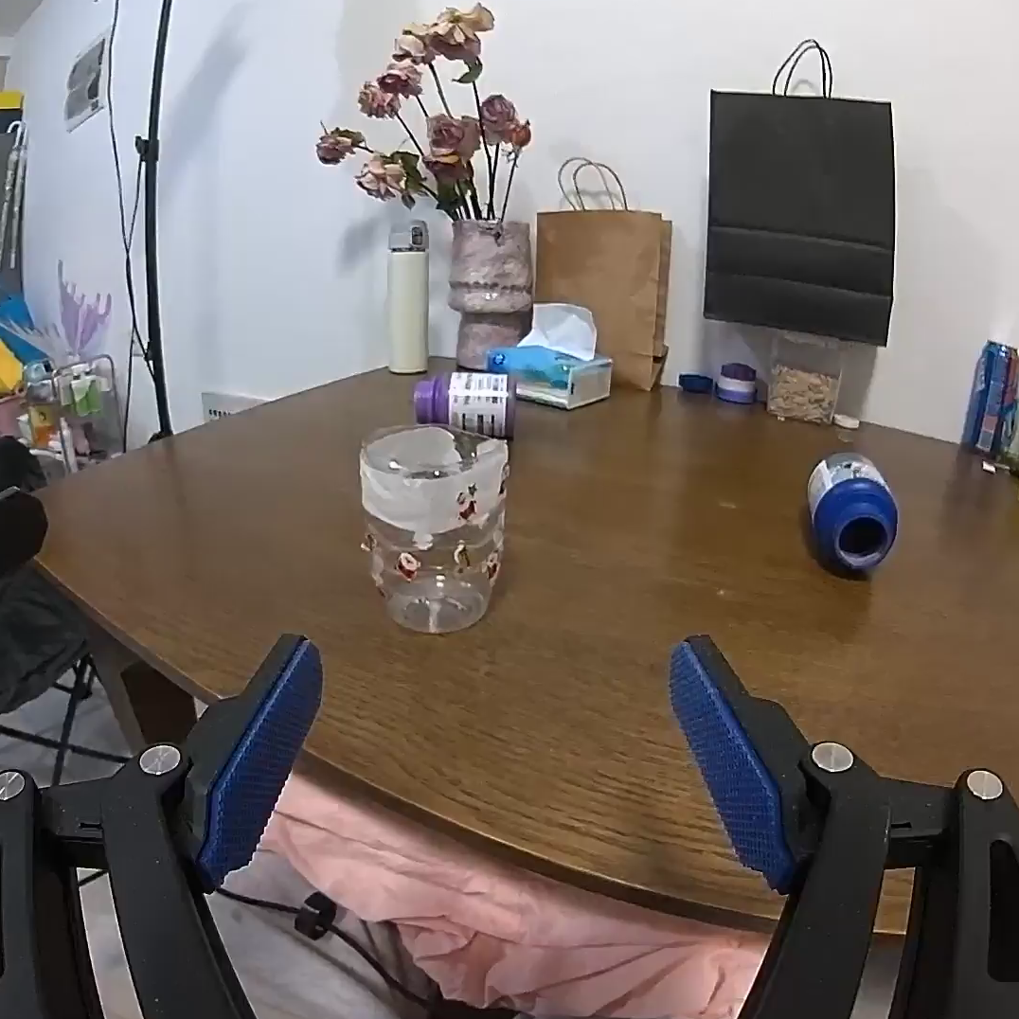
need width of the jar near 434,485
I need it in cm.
6.6cm

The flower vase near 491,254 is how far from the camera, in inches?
32.3in

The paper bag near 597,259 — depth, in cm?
80.9cm

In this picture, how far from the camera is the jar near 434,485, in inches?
9.8in

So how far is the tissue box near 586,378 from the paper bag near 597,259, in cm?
23.4cm

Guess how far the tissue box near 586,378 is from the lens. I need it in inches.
27.6in

